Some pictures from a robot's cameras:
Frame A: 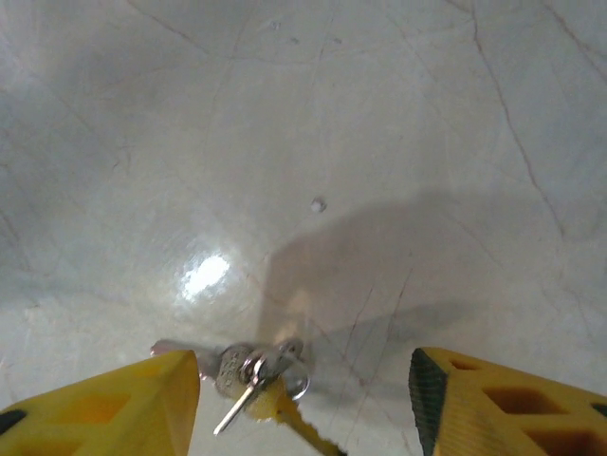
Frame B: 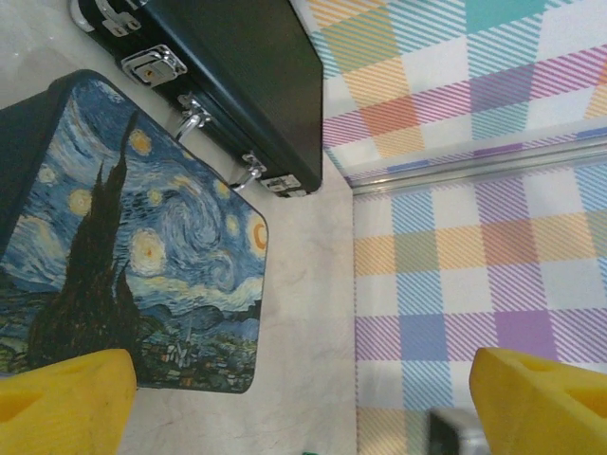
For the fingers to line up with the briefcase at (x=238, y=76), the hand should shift 5 centimetres left.
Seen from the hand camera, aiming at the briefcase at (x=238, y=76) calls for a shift up.
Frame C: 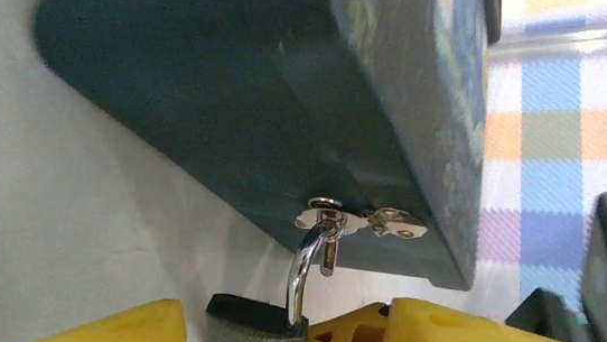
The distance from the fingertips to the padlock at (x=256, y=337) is 4 centimetres.
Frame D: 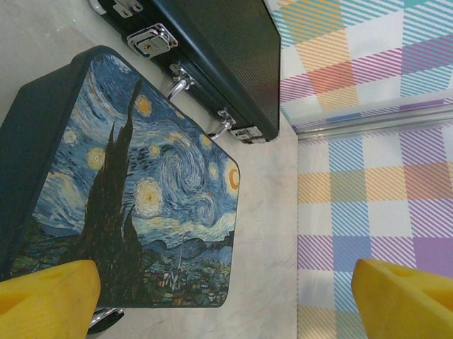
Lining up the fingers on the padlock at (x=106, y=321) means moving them 8 centimetres left and 10 centimetres down.
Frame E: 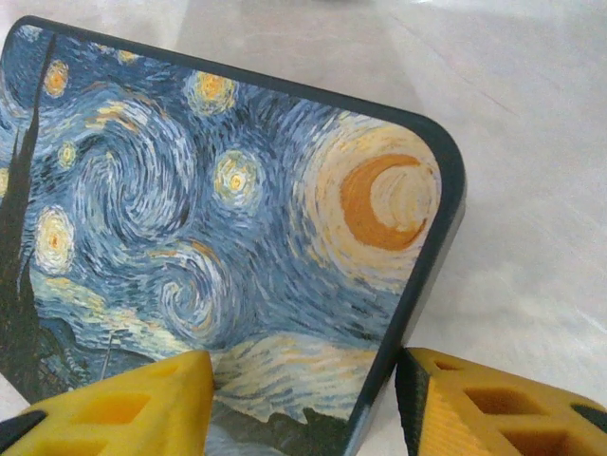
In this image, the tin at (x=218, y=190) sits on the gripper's left.
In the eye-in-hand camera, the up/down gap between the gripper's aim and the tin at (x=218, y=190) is 4 centimetres up.
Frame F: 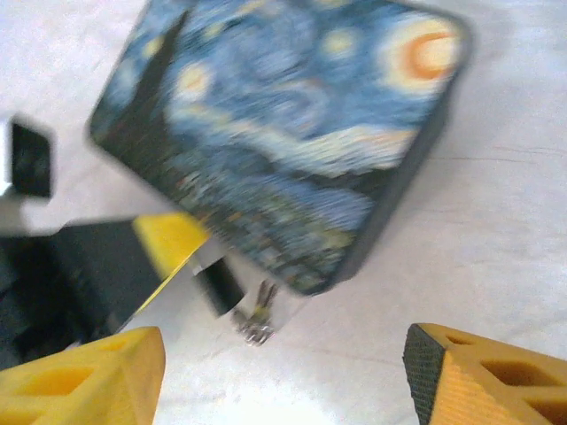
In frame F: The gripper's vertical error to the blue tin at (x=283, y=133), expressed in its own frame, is 4 centimetres up.
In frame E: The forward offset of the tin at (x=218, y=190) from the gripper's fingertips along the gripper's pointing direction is 2 centimetres.
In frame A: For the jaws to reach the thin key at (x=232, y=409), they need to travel 2 centimetres left, 3 centimetres down and 1 centimetre forward.
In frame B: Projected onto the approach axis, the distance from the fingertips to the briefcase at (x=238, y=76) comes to 26 centimetres.
